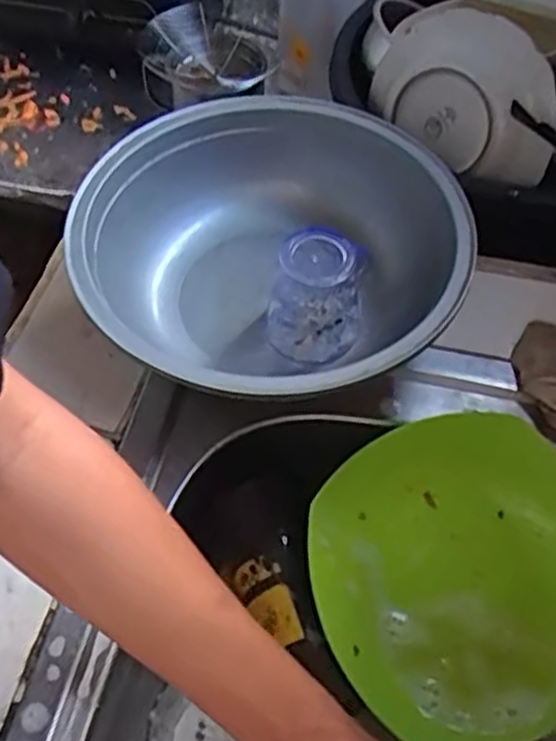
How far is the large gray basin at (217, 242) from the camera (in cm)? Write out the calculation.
Opposite edges: (61, 242), (477, 242)
Real size ≈ 34.3 cm
Apparent size = 477 - 61 = 416 px
Focal length ≈ 750 px
Depth = focal length · real size / apparent size = 750 · 34.3 / 416 = 61.8 cm
